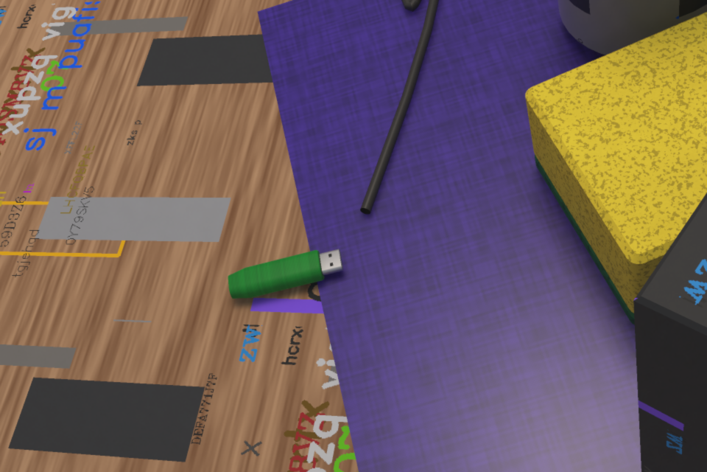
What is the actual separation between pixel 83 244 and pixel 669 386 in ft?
0.871

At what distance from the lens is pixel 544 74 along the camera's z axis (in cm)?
39.2

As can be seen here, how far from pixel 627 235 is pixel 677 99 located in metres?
0.050

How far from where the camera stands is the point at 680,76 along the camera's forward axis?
330 millimetres

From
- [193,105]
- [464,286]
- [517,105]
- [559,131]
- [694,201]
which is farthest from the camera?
[193,105]

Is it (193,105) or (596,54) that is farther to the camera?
(193,105)

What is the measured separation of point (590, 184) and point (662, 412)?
13.6cm

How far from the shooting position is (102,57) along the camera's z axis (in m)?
0.452

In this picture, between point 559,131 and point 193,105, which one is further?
point 193,105

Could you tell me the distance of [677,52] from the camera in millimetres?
335

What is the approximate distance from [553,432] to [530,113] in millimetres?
98

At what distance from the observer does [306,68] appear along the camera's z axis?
0.420m

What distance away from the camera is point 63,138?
43.1 centimetres

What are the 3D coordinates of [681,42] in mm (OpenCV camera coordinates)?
(100, -59, 337)

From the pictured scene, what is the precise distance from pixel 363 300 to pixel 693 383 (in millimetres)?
191

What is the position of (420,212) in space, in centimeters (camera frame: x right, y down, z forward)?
(2.3, -0.8, 37.1)

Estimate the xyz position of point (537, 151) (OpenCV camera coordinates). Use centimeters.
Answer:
(5.9, -2.7, 35.6)

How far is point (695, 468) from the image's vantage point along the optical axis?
0.198 metres

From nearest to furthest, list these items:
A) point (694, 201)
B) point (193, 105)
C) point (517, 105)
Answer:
point (694, 201) < point (517, 105) < point (193, 105)

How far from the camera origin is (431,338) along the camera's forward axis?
34.3 cm

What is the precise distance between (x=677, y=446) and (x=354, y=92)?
0.781 ft

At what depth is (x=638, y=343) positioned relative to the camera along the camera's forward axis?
0.173 meters

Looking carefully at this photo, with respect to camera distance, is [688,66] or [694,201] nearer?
[694,201]
